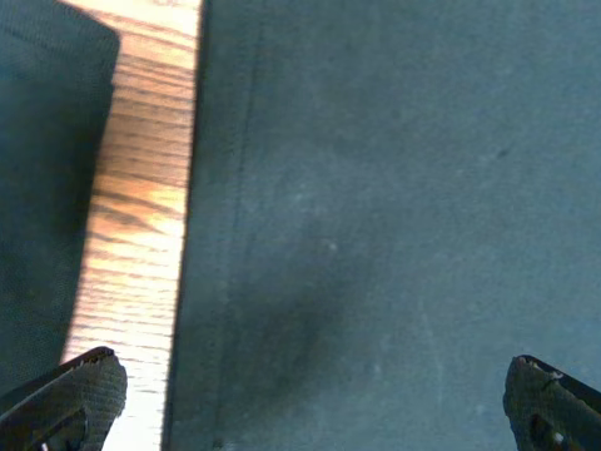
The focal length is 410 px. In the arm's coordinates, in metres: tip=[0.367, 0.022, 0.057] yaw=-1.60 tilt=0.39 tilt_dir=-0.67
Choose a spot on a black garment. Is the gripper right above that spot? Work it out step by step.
Black garment: pixel (30, 60)
Where the gripper would land: (272, 288)
Error right in the picture: about -0.075 m
Error up in the picture: about 0.079 m
Picture right, in the arm's axes = (cos(yaw), sin(yaw)) = (cos(-1.60), sin(-1.60)) = (-0.029, -1.000)
Picture up, in the arm's axes = (-sin(yaw), cos(yaw)) = (1.000, -0.029)
Move = error right * picture right + error up * picture up = -0.075 * (-0.029, -1.000) + 0.079 * (1.000, -0.029) = (0.081, 0.073) m
Goal = tip + move = (0.367, 0.022) + (0.081, 0.073) = (0.448, 0.095) m
Length of the move = sqrt(0.081^2 + 0.073^2) = 0.109 m
Lined up (within 0.02 m)? 0.109 >= 0.02, so no
